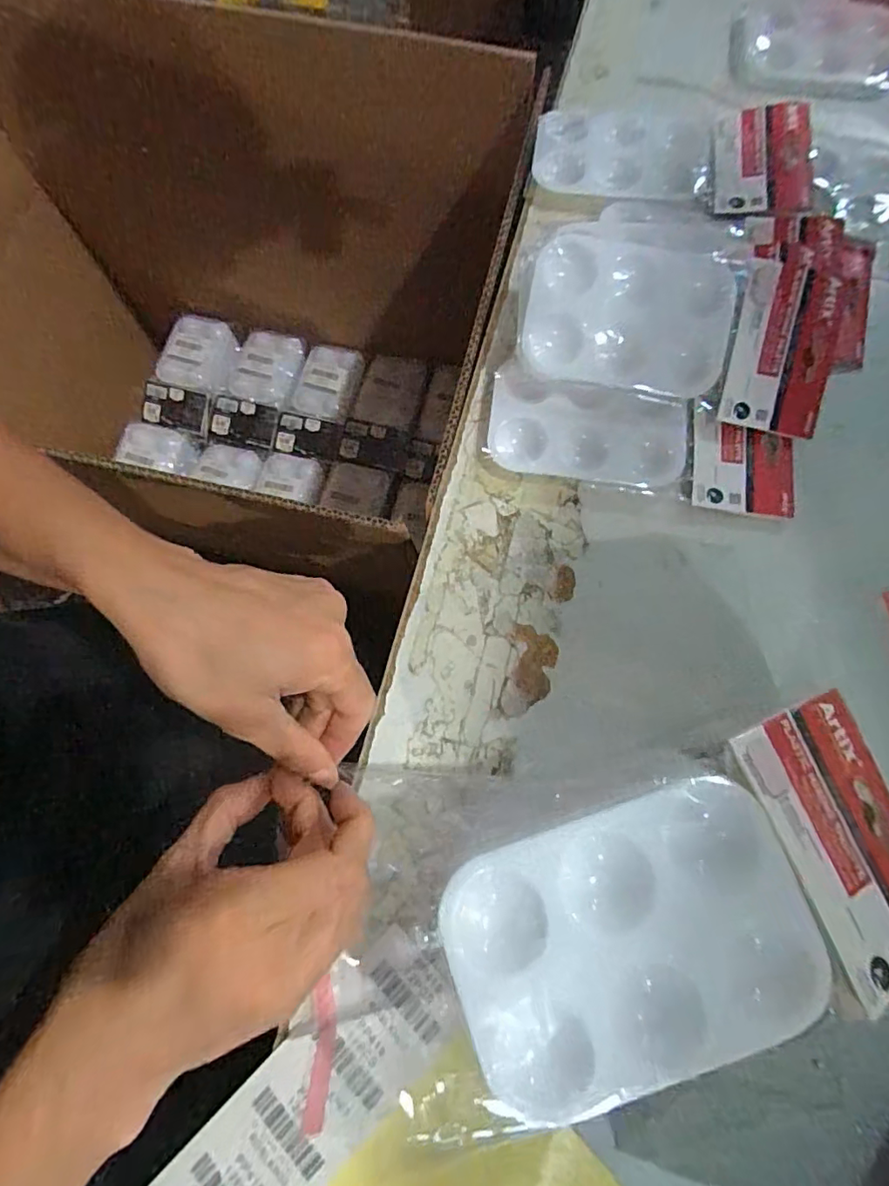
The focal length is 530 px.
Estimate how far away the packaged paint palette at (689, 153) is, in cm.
38.7
